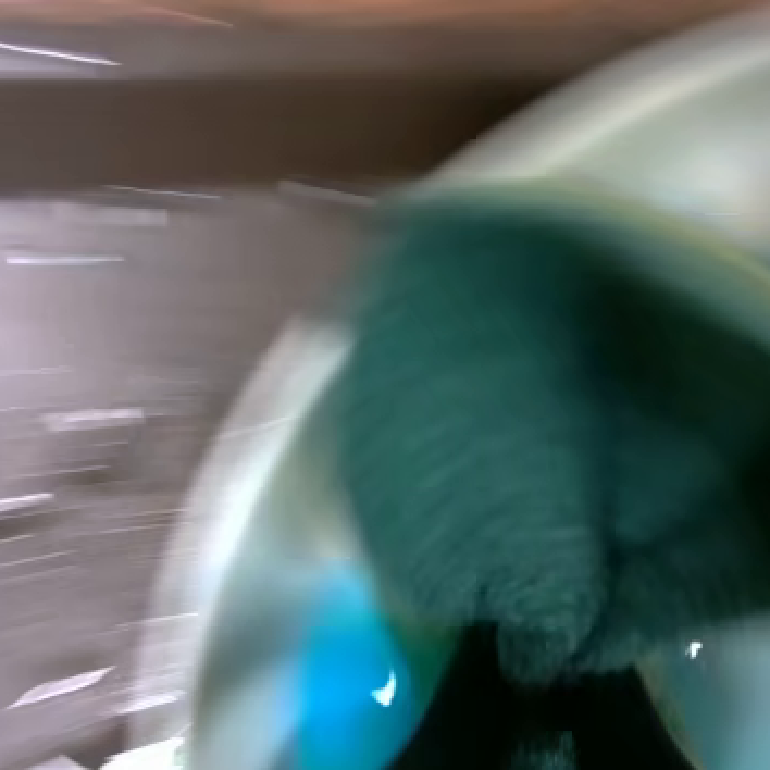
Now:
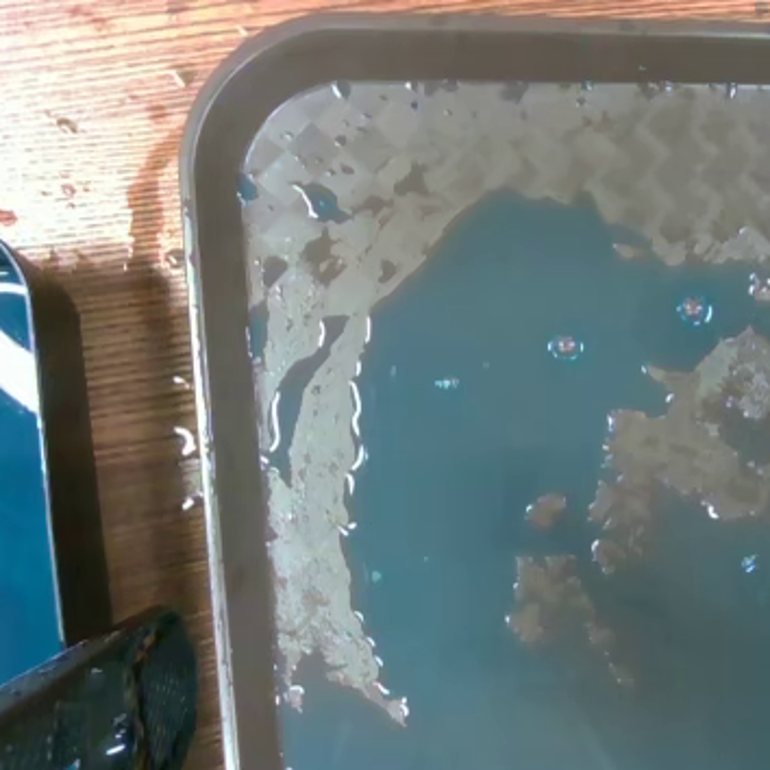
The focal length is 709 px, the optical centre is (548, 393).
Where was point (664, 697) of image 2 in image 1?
out of view
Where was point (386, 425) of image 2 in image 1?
out of view
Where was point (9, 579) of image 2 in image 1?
out of view
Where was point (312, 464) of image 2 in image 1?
out of view
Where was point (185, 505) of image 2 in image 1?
out of view
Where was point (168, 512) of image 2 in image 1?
out of view
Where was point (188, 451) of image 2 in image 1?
out of view
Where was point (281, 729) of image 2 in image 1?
out of view
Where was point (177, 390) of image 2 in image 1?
out of view
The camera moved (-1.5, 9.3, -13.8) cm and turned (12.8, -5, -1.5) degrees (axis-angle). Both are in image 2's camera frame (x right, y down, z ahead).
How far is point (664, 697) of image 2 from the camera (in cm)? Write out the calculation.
In image 1: out of view, so can't triangulate
Depth by eye: about 23.6 cm
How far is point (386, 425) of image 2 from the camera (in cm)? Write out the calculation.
In image 1: out of view, so can't triangulate
Depth by eye: about 21.9 cm
